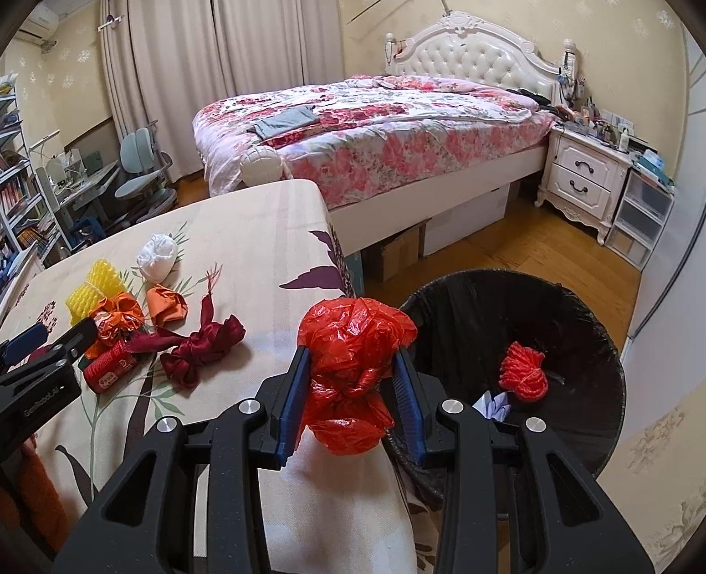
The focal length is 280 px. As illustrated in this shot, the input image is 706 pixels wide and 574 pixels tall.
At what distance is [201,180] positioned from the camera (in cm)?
234.9

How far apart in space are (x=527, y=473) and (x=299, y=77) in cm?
329.9

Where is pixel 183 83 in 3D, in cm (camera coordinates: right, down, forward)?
(-158.6, -189.9, 174.9)

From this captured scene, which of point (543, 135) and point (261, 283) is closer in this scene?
point (261, 283)

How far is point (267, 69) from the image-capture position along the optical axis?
2118mm

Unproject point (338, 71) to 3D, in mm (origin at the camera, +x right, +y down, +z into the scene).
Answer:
(-164, -2461, 2519)

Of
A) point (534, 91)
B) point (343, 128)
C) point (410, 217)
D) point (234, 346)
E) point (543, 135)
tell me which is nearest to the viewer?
point (234, 346)

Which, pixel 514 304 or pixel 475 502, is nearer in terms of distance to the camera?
pixel 475 502

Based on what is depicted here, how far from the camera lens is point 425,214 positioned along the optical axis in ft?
3.19

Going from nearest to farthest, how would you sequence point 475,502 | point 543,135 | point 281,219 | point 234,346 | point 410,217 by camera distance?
point 475,502
point 234,346
point 281,219
point 410,217
point 543,135

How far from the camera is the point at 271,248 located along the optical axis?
10.22 inches

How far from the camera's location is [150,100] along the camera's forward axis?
164.6 cm

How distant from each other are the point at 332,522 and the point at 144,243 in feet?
1.26

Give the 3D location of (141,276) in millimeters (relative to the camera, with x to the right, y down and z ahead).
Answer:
(-237, -11, 250)

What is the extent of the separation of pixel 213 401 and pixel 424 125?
0.88 meters

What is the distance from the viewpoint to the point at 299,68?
7.501 ft

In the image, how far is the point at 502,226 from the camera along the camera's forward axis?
134.3 centimetres

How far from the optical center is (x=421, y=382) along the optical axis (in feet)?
0.30

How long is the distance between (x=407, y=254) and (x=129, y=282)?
3.244 feet

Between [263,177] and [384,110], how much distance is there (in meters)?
0.49

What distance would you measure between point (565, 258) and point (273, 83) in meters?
2.94

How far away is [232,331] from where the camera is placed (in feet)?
0.55

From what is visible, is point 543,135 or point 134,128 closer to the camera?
point 543,135
